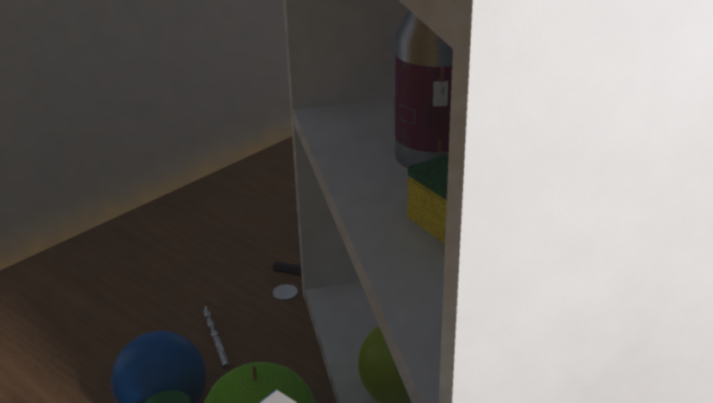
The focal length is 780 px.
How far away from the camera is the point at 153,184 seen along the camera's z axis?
0.904 metres

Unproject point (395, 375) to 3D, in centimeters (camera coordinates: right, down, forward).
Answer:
(2.6, 11.7, 52.1)

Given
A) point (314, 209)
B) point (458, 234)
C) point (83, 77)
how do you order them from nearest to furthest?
point (458, 234) < point (314, 209) < point (83, 77)

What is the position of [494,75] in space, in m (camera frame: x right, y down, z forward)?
(0.039, -0.036, 0.219)

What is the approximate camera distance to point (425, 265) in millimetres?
409

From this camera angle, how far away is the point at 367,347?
1.768ft

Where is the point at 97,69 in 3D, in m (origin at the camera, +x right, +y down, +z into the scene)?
(-0.267, -0.137, 0.803)

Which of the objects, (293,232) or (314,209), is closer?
(314,209)

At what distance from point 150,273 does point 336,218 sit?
328mm

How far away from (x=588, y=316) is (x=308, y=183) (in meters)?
0.386

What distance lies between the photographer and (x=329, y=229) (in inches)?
25.98

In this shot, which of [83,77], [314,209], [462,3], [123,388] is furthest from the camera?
[83,77]

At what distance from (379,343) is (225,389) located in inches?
4.25

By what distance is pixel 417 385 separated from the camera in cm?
33.0

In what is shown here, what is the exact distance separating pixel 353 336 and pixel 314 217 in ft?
0.339

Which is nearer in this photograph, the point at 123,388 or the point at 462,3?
the point at 462,3

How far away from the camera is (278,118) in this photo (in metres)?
1.031

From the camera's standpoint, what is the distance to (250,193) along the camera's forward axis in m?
0.871

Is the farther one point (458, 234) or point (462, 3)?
point (458, 234)

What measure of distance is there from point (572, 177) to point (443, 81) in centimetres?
23.9

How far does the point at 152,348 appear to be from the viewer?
53.8 centimetres

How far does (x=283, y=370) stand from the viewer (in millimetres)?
514

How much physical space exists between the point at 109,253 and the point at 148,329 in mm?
139
